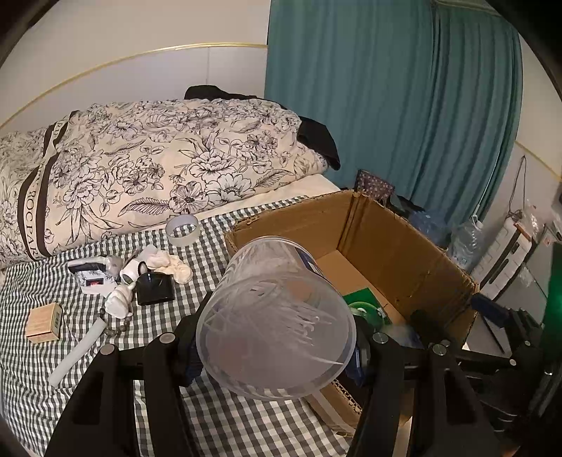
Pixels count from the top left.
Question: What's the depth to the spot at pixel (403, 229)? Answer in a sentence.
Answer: Relative to the camera, the spot at pixel (403, 229) sits at a depth of 0.275 meters.

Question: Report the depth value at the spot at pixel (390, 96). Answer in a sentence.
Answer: Measured from the camera, the spot at pixel (390, 96) is 1.265 meters away.

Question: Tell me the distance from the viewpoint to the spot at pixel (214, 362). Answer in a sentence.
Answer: The depth of the spot at pixel (214, 362) is 0.076 meters.

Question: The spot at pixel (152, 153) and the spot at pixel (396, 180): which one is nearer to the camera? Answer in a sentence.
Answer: From the camera's viewpoint, the closer of the spot at pixel (152, 153) and the spot at pixel (396, 180) is the spot at pixel (152, 153).

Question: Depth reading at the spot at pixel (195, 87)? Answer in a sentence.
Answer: The distance between the lens and the spot at pixel (195, 87) is 0.837 meters.

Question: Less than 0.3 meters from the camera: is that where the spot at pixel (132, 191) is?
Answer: No.

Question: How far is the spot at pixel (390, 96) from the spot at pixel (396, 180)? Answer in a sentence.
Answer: The spot at pixel (390, 96) and the spot at pixel (396, 180) sit about 0.856 meters from each other.

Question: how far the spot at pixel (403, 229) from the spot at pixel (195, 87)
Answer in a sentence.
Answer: The spot at pixel (195, 87) lies at a distance from the spot at pixel (403, 229) of about 1.108 meters.

